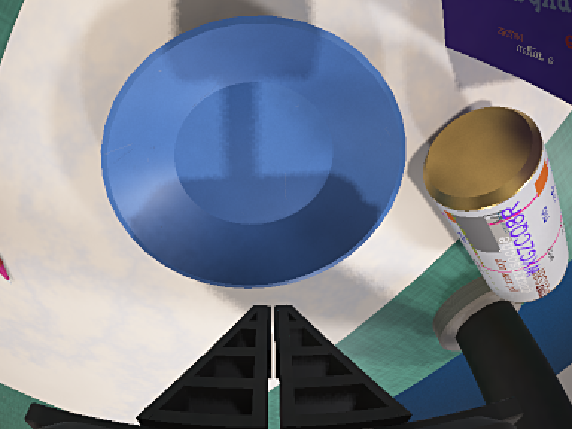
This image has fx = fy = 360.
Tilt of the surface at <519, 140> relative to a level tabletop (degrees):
90
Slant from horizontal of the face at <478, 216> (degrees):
41
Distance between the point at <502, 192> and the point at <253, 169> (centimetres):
12
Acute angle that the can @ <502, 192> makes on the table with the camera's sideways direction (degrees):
49
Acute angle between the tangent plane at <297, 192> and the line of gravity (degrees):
90
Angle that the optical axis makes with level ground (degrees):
53
